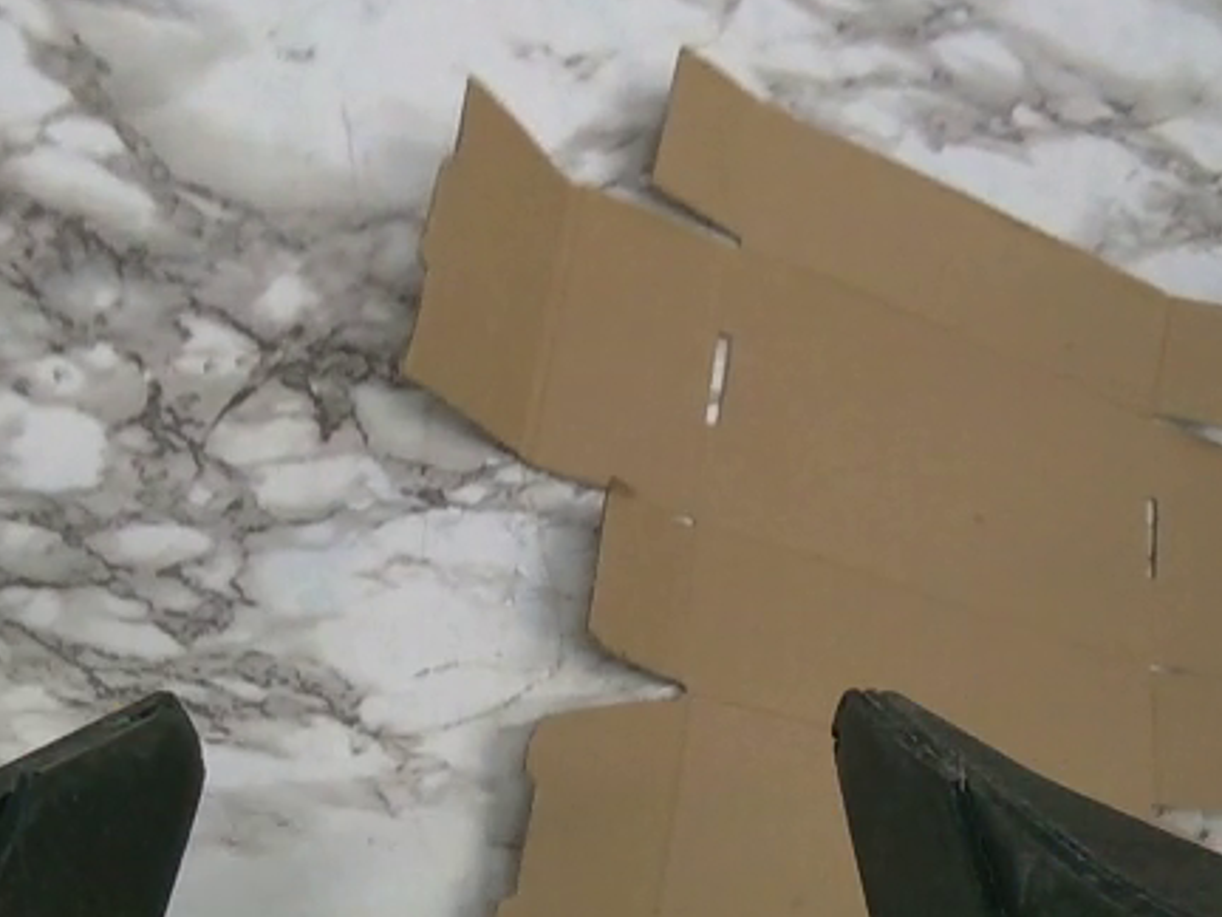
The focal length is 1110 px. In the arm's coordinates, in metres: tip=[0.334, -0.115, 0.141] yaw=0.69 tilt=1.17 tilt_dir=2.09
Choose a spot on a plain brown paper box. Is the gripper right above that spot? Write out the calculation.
Plain brown paper box: pixel (872, 411)
Going straight down, the gripper lands at: (336, 790)
Gap right in the picture ≈ 0.162 m
Gap up in the picture ≈ 0.121 m
Picture right, in the arm's axes = (cos(yaw), sin(yaw)) = (cos(0.69), sin(0.69)) = (0.771, 0.637)
Picture up, in the arm's axes = (-sin(yaw), cos(yaw)) = (-0.637, 0.771)
Move = gap right * picture right + gap up * picture up = 0.162 * (0.771, 0.637) + 0.121 * (-0.637, 0.771) = (0.048, 0.196) m
Goal = tip + move = (0.334, -0.115) + (0.048, 0.196) = (0.382, 0.081) m
Length of the move = sqrt(0.048^2 + 0.196^2) = 0.202 m
Lined up (within 0.02 m)? 0.202 >= 0.02, so no
